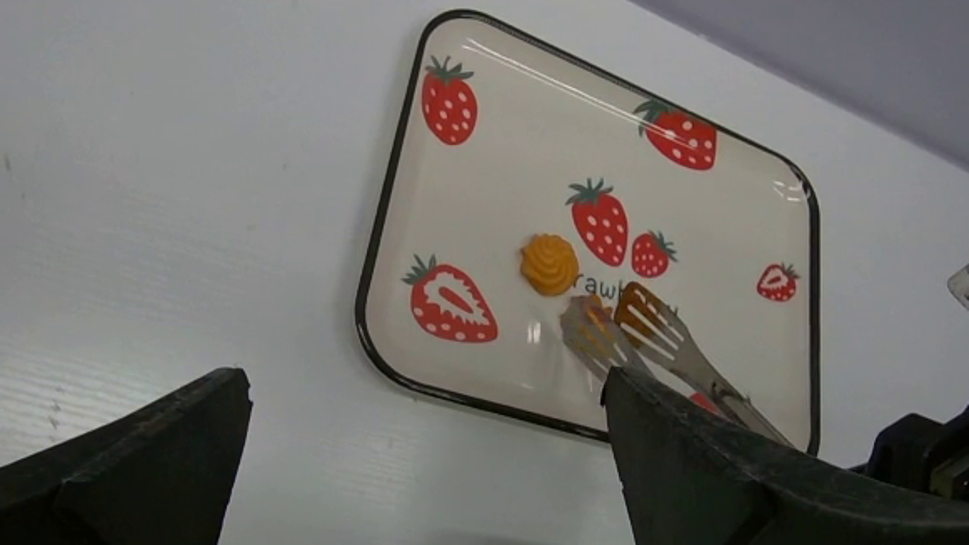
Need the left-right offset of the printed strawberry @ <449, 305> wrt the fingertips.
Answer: right: 0.5 centimetres
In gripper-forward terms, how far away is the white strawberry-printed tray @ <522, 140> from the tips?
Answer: around 28.8 centimetres
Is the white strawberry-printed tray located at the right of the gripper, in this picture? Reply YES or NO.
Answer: YES
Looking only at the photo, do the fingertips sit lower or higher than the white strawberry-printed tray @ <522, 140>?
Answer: lower
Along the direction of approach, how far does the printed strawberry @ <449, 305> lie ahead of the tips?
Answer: around 16.8 centimetres
